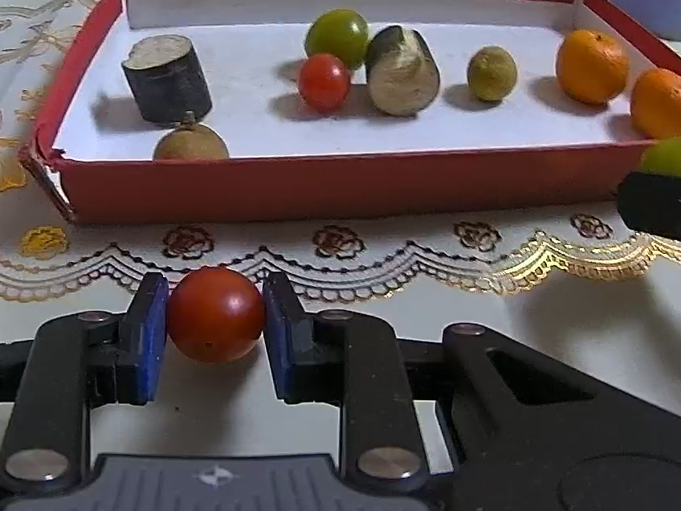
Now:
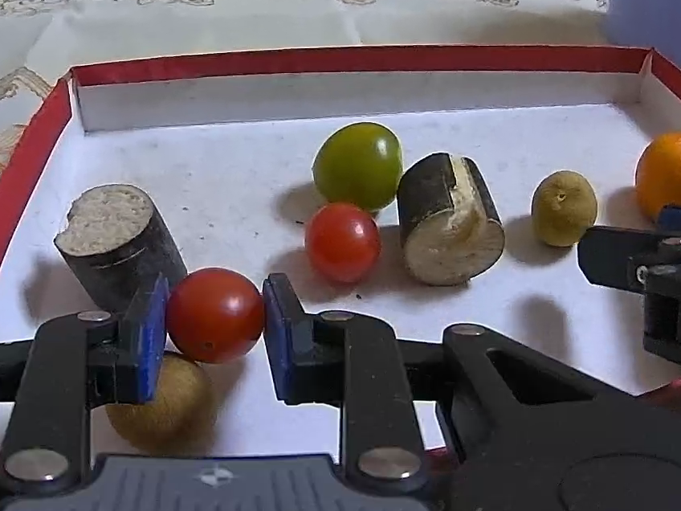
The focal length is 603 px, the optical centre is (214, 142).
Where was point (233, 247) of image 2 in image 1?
[245, 93]
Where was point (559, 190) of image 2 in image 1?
[484, 55]
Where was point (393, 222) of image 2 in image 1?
[362, 81]
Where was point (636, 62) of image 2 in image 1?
out of view
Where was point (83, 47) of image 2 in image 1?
out of view
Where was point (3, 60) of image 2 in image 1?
out of view
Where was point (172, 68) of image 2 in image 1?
out of view
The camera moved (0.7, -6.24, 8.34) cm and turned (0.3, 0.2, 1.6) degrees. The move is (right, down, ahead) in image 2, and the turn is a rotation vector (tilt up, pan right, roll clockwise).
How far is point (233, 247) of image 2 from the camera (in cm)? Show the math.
Same point in image 1: (245, 93)
Lens distortion: small
With the camera's turn undone = (245, 93) rotated by (-0.3, -0.2, -1.6) degrees = (242, 95)
Parallax in y = 95 - 247 = -152 px
Pixels from centre = 95 - 142 = -47 px
Depth = (focal length * move down - pixels from centre * move ahead) / parallax = (603 * (-6.24) - (-47) * 8.34) / (-152) = (-3762.72 - (-391.98)) / (-152) = -3370.74 / (-152) = 22.2 cm
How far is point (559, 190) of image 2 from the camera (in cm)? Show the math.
Same point in image 1: (484, 55)
Lens distortion: too large to triangulate
Depth ~ 19.4 cm
